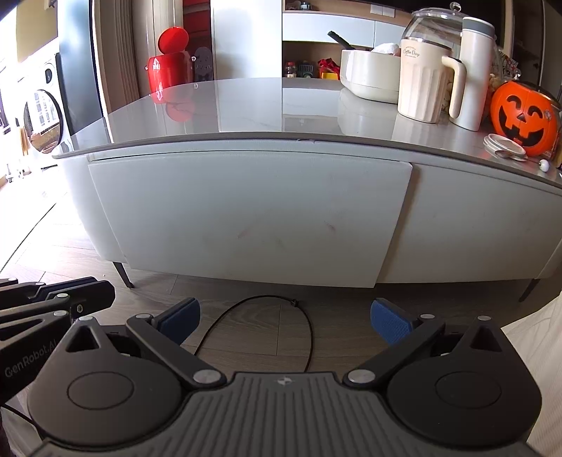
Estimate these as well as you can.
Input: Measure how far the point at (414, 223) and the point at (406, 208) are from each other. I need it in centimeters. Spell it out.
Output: three centimetres
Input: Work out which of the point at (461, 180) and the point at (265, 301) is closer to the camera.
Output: the point at (461, 180)
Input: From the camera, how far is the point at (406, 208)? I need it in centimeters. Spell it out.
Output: thirty-two centimetres
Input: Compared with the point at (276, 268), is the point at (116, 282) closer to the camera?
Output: no
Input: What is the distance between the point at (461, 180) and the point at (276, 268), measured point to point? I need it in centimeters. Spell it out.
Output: thirty centimetres
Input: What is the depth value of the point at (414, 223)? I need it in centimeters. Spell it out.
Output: thirty-four centimetres
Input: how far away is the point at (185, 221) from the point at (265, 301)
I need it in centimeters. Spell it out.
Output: thirty centimetres
